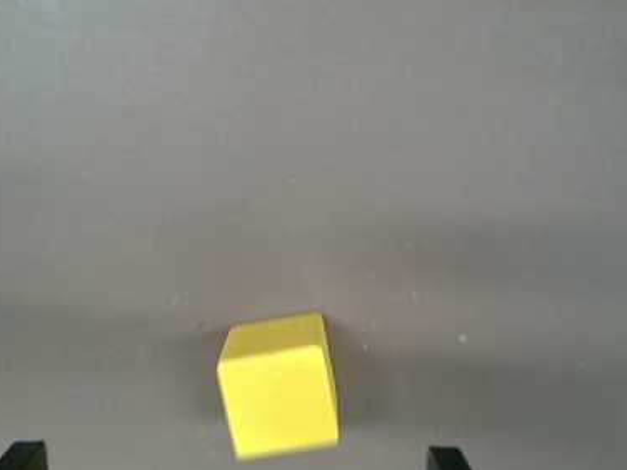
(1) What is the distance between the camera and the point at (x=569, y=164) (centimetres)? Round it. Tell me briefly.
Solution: Close to 32 cm.
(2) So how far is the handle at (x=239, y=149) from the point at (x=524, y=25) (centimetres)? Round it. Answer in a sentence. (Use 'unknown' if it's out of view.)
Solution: unknown
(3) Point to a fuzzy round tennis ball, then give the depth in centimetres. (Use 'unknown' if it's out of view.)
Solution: unknown
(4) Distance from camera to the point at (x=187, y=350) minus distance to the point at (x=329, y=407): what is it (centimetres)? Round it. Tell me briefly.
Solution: Just about 5 cm.
